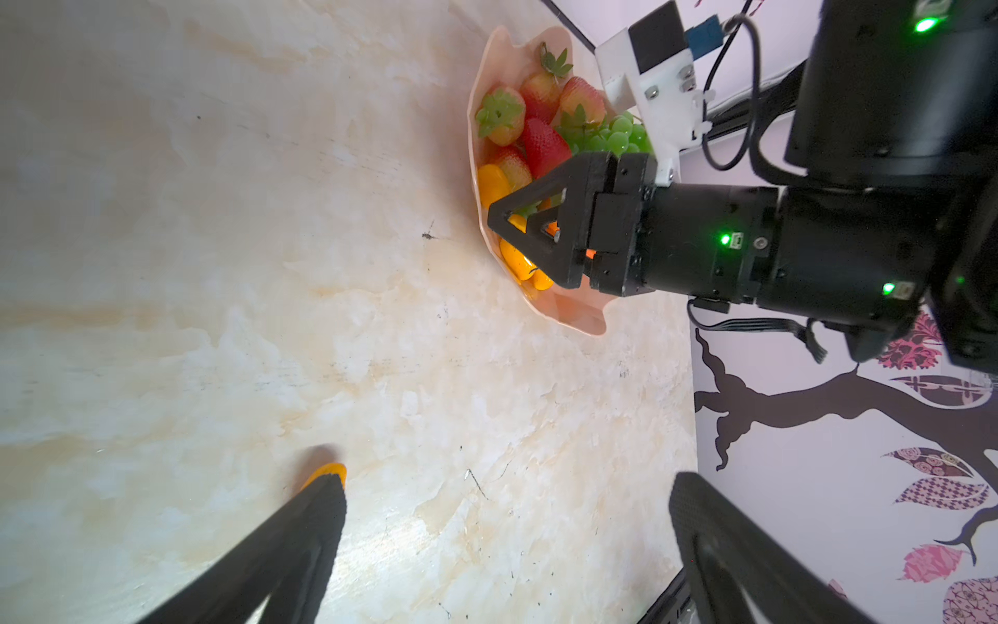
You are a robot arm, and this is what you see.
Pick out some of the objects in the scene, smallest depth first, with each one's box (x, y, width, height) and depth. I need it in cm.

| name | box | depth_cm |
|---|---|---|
| red strawberry | [476, 85, 50, 61] | 25.8 |
| red strawberry | [560, 76, 46, 47] | 29.2 |
| red strawberry | [520, 43, 53, 80] | 29.8 |

